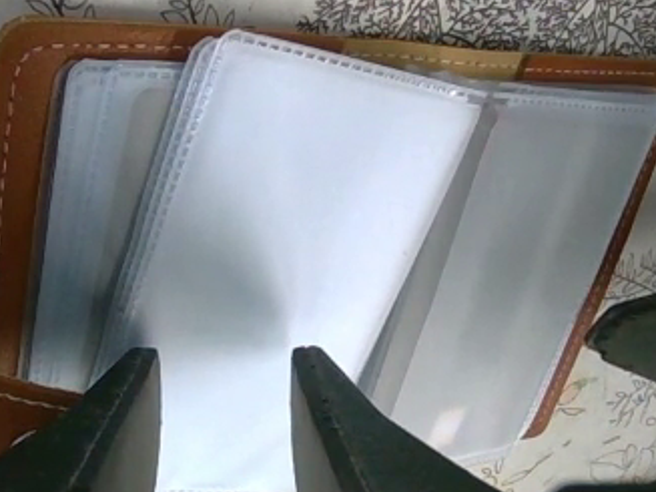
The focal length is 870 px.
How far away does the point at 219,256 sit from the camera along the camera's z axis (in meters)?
0.14

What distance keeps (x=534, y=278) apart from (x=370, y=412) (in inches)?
3.70

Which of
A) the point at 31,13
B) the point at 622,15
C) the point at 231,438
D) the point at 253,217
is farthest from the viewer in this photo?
the point at 622,15

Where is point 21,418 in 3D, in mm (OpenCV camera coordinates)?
(-45, 25, 122)

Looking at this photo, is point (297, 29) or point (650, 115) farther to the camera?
point (650, 115)

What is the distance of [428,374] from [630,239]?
0.08 meters

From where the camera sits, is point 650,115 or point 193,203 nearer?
point 193,203

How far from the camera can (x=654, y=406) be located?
0.29 meters

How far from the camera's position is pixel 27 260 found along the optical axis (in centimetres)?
12.4

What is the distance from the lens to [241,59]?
12.4cm

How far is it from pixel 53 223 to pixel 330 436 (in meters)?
0.05

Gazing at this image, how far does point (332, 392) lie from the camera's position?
0.12 m

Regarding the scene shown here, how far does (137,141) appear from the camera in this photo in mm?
125

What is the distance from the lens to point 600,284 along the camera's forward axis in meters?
0.21

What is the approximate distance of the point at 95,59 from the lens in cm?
11.6

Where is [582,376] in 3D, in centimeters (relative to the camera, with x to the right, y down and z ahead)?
(7.1, 3.7, 25.4)

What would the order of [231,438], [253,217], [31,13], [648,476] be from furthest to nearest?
[648,476], [231,438], [253,217], [31,13]

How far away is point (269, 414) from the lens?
6.53 inches

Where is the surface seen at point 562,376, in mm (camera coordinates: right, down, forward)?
(59, 33, 228)

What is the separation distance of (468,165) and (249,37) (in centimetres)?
5.5

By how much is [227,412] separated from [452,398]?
6.0 cm
